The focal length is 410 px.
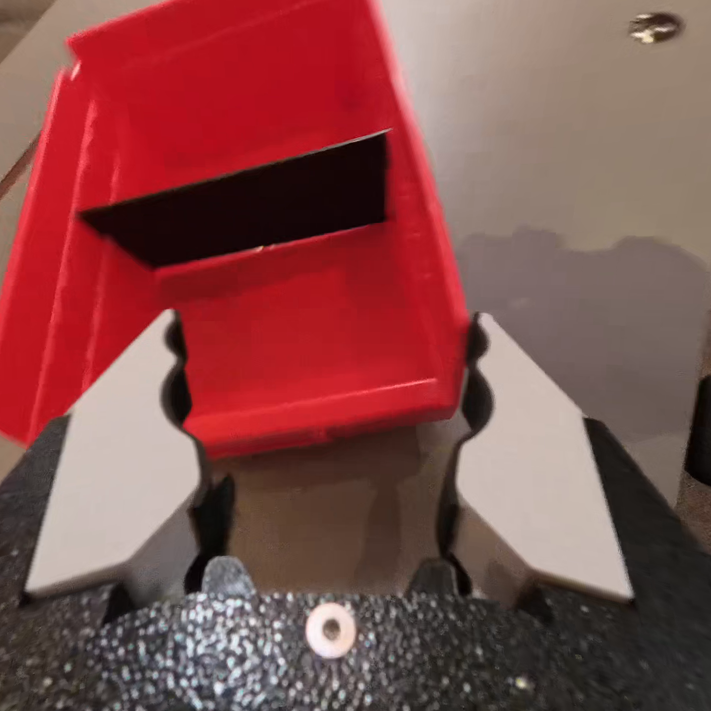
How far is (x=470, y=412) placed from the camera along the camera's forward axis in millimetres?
91

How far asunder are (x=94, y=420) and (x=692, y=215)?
32.8 centimetres

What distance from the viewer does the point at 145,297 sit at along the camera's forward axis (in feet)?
0.940

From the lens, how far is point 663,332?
23.8cm

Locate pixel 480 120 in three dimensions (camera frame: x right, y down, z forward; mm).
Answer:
(93, -179, 313)

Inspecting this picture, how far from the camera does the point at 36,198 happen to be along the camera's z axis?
0.214 meters

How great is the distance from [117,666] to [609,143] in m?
0.361

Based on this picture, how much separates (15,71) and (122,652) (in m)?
0.684

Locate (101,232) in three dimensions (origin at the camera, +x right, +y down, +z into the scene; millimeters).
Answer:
(-167, -81, 252)

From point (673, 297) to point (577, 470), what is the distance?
0.223 metres

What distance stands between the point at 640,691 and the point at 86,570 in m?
0.073

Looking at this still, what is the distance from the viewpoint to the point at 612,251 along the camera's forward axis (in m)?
0.260

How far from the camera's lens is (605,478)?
7.7 cm

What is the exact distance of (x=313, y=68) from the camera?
0.975 feet

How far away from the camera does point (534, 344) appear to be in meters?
0.247

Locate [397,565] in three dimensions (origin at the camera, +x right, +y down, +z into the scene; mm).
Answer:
(20, 109, 216)

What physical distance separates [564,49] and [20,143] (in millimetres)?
529

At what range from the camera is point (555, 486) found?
0.247 feet
